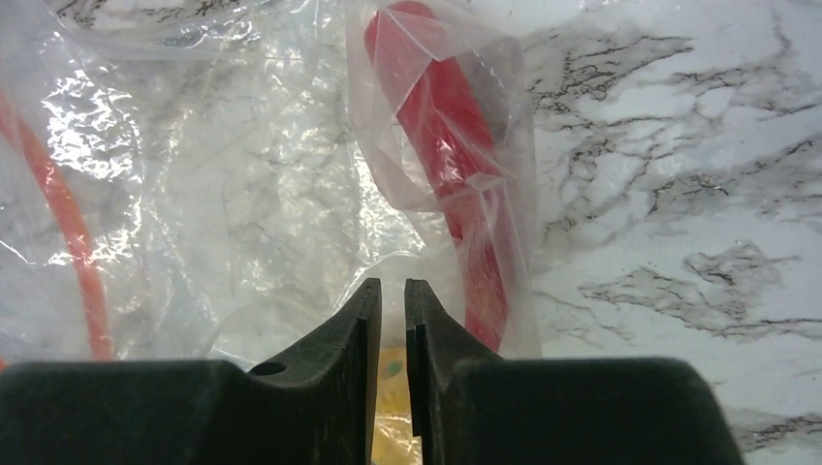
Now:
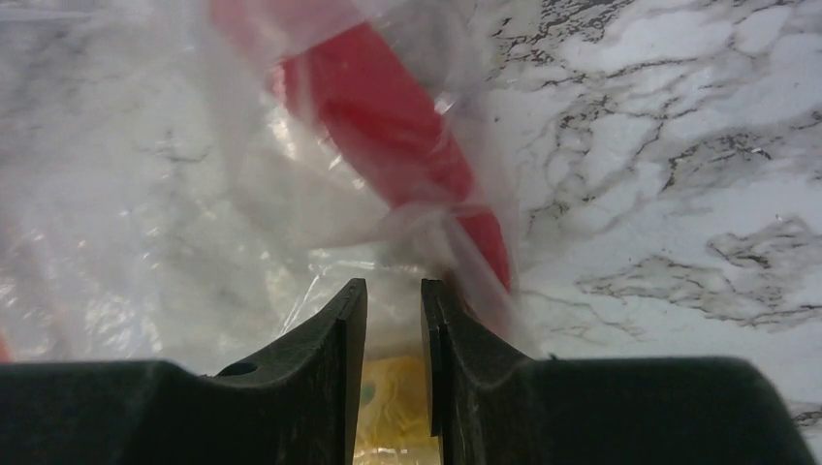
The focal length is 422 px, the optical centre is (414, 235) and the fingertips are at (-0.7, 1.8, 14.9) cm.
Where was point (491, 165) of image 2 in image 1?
[519, 184]
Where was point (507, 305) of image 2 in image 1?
[522, 304]
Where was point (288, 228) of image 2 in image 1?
[352, 223]
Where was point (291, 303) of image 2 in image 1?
[340, 290]
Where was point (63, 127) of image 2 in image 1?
[194, 131]
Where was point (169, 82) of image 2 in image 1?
[288, 105]
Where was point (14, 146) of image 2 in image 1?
[149, 144]
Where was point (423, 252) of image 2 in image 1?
[457, 251]
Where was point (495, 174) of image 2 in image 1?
[521, 192]
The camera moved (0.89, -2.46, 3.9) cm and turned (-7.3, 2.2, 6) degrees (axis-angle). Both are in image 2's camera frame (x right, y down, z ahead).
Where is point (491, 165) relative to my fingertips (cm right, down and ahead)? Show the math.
Same point in image 1: (519, 184)
Lens distortion: small
Corrected for the turn = (519, 184) rotated by (7.3, -2.2, -6) degrees = (496, 119)
Disparity in y = 119 - 165 = -46 px
Pixels from centre = 119 - 235 = -116 px
Depth = (focal length * move down - pixels from centre * move ahead) / disparity = (422 * (-2.46) - (-116) * 3.9) / (-46) = (-1038.12 - (-452.4)) / (-46) = -585.72 / (-46) = 12.7 cm
Right of the camera = (x - centre x) * depth / focal length = (491 - 414) * 12.7 / 422 = 2.3 cm
Down from the camera = (y - centre y) * depth / focal length = (165 - 235) * 12.7 / 422 = -2.1 cm
Offset = (right, down, depth) - fingertips = (2.3, -2.1, 12.7) - (-0.7, 1.8, 14.9) = (3.0, -3.9, -2.2) cm
Between the fingers? no
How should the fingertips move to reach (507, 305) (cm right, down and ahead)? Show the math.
Same point in image 1: (522, 304)
Lens distortion: small
Corrected for the turn = (522, 304) rotated by (7.3, -2.2, -6) degrees = (508, 239)
Disparity in y = 239 - 305 = -66 px
Pixels from centre = 239 - 235 = 4 px
Depth = (focal length * move down - pixels from centre * move ahead) / disparity = (422 * (-2.46) - 4 * 3.9) / (-66) = (-1038.12 - 15.6) / (-66) = -1053.72 / (-66) = 16.0 cm
Right of the camera = (x - centre x) * depth / focal length = (507 - 414) * 16.0 / 422 = 3.5 cm
Down from the camera = (y - centre y) * depth / focal length = (305 - 235) * 16.0 / 422 = 2.7 cm
Offset = (right, down, depth) - fingertips = (3.5, 2.7, 16.0) - (-0.7, 1.8, 14.9) = (4.2, 0.9, 1.1) cm
Between the fingers? maybe
